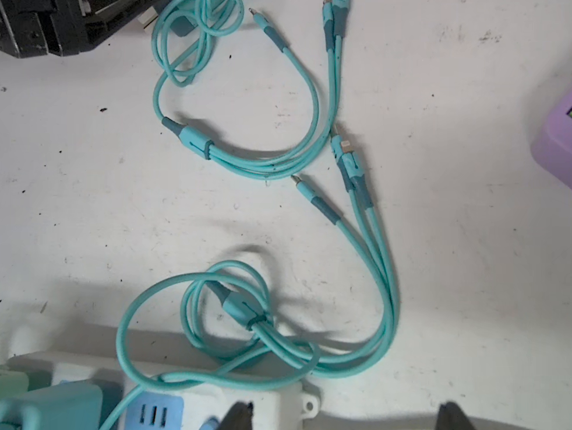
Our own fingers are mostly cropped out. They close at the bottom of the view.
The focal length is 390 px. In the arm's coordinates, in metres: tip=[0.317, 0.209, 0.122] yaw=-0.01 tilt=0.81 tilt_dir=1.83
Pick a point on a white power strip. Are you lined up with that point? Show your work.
White power strip: pixel (282, 408)
Going straight down, the gripper lands at: (402, 372)
Offset right in the image ≈ -0.053 m
Offset up in the image ≈ -0.014 m
Image right, in the arm's axes = (cos(yaw), sin(yaw)) = (cos(-0.01), sin(-0.01)) = (1.000, -0.010)
Image up, in the arm's axes = (-sin(yaw), cos(yaw)) = (0.010, 1.000)
Move = offset right × image right + offset up × image up = -0.053 × (1.000, -0.010) + (-0.014) × (0.010, 1.000) = (-0.053, -0.013) m
Goal = tip + move = (0.317, 0.209) + (-0.053, -0.013) = (0.264, 0.196) m
Length of the move = √((-0.053)² + (-0.013)²) = 0.055 m
Lined up (within 0.02 m)? 0.055 ≥ 0.02, so no
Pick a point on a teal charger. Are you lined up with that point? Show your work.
Teal charger: pixel (57, 415)
Going straight down, the gripper lands at: (402, 372)
Offset right in the image ≈ -0.142 m
Offset up in the image ≈ -0.013 m
Image right, in the arm's axes = (cos(yaw), sin(yaw)) = (cos(-0.01), sin(-0.01)) = (1.000, -0.010)
Image up, in the arm's axes = (-sin(yaw), cos(yaw)) = (0.010, 1.000)
Move = offset right × image right + offset up × image up = -0.142 × (1.000, -0.010) + (-0.013) × (0.010, 1.000) = (-0.142, -0.012) m
Goal = tip + move = (0.317, 0.209) + (-0.142, -0.012) = (0.175, 0.197) m
Length of the move = √((-0.142)² + (-0.012)²) = 0.143 m
Lined up (within 0.02 m)? 0.143 ≥ 0.02, so no
